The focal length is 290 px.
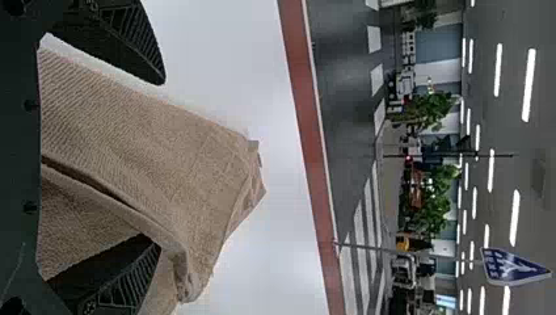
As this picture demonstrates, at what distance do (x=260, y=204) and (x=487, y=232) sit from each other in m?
9.415

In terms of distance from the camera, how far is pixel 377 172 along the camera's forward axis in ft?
20.772

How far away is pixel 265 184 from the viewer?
1.517 feet

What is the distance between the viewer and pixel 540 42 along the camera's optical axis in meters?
4.455

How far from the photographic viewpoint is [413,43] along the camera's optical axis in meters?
12.831

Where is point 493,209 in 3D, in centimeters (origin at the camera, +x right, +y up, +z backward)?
(554.0, -136.3, -722.6)

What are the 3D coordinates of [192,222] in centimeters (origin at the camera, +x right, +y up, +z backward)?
(-9.0, -6.9, -29.7)

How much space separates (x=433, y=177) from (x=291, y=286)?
43.096ft

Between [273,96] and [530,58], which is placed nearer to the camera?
[273,96]

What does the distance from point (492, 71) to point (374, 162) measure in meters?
4.390

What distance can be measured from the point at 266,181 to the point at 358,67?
5.004 m

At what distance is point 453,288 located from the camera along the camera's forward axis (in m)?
9.915

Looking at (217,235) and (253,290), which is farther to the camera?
(253,290)

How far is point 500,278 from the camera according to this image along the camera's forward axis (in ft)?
8.325

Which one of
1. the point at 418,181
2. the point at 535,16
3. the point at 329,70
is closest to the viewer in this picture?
the point at 329,70

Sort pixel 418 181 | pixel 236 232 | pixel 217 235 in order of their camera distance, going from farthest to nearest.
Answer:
1. pixel 418 181
2. pixel 236 232
3. pixel 217 235

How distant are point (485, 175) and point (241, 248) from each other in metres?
9.598

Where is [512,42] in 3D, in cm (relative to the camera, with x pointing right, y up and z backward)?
(481.3, 233.9, -578.5)

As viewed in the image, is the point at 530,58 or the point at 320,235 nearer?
the point at 320,235

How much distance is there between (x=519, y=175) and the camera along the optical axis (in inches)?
210.30

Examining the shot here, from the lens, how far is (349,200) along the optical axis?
433.2cm

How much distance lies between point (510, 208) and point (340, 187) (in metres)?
4.484

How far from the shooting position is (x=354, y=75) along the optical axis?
4712mm
